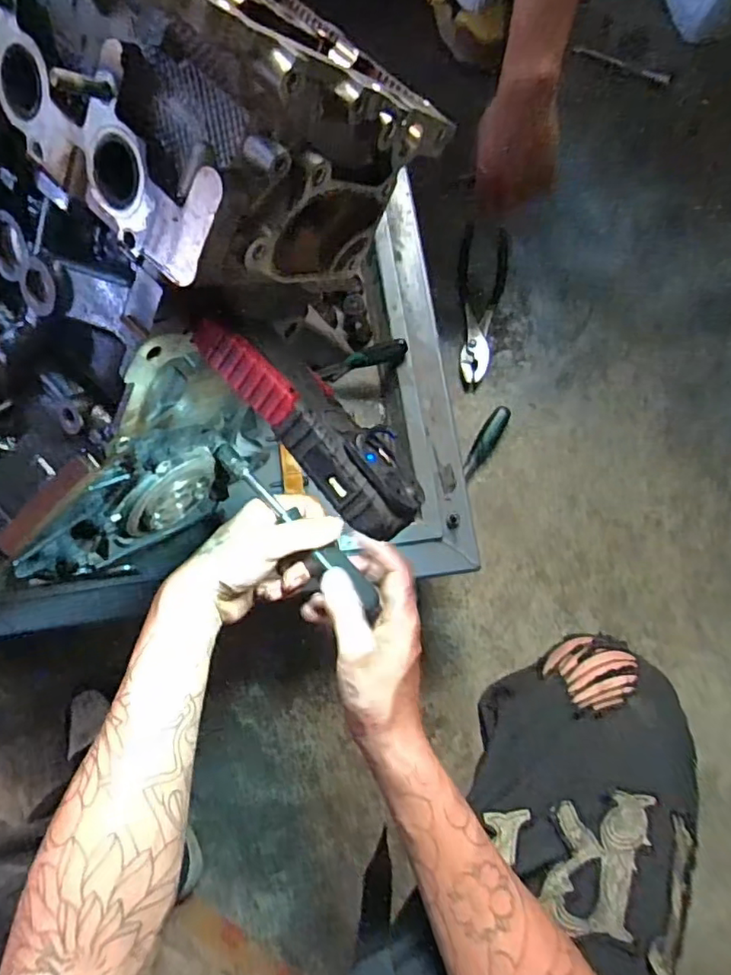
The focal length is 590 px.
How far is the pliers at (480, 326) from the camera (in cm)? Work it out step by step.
Opposite edges: (474, 228), (461, 382)
True span parallel to the image plane ≈ 21.8 cm
Span in pixels = √((474 - 461)² + (382 - 228)²) = 155 px
Depth = focal length × true span / span in pixels = 590 × 21.8 / 155 = 83.0 cm
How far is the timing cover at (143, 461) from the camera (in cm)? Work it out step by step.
Opposite edges: (187, 336), (40, 585)
True span parallel to the image plane ≈ 21.0 cm
Span in pixels = √((187 - 40)² + (585 - 336)²) = 289 px
Depth = focal length × true span / span in pixels = 590 × 21.0 / 289 = 42.9 cm
